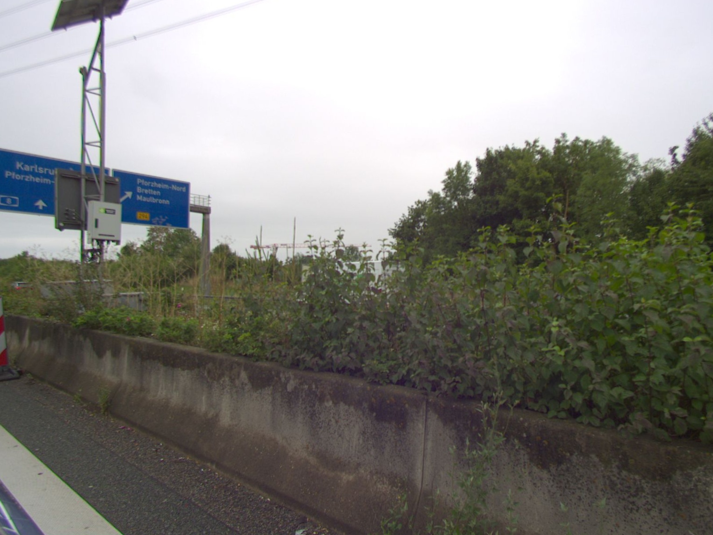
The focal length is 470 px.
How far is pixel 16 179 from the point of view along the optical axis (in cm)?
3366

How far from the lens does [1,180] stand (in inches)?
1301

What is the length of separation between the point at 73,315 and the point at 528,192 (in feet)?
94.4

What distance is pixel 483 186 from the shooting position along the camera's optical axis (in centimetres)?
3450

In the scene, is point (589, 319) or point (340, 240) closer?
point (589, 319)

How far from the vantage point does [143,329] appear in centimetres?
549

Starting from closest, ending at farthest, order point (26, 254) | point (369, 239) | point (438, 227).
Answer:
1. point (369, 239)
2. point (26, 254)
3. point (438, 227)

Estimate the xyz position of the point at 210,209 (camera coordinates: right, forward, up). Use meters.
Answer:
(-14.01, 45.24, 5.41)

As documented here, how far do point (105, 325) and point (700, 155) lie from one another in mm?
29930

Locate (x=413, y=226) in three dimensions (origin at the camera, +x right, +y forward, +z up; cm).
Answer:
(533, 4298, 373)

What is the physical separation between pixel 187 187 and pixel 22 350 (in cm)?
3829

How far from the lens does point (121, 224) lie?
29.3 feet

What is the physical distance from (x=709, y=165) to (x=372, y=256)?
28665mm

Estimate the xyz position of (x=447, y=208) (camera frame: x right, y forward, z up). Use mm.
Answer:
(6873, 35112, 4338)

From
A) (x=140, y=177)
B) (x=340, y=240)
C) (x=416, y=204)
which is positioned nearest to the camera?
(x=340, y=240)

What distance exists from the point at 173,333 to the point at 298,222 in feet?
7.00

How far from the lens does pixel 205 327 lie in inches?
217

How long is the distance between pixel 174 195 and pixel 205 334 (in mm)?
40170

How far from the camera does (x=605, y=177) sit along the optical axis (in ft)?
85.2

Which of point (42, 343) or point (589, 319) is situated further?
point (42, 343)

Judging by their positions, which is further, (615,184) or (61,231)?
(615,184)

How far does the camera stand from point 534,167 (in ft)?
98.1

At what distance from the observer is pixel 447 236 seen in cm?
3530
